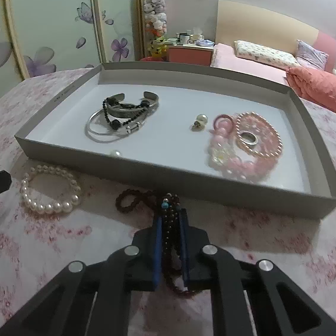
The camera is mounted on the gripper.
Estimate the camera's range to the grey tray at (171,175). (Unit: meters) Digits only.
0.121
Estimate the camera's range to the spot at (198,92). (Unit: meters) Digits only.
0.252
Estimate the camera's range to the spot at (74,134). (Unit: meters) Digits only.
0.196
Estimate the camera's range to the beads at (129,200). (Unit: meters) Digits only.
0.140
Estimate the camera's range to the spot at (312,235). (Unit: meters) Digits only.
0.112
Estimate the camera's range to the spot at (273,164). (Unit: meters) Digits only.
0.149
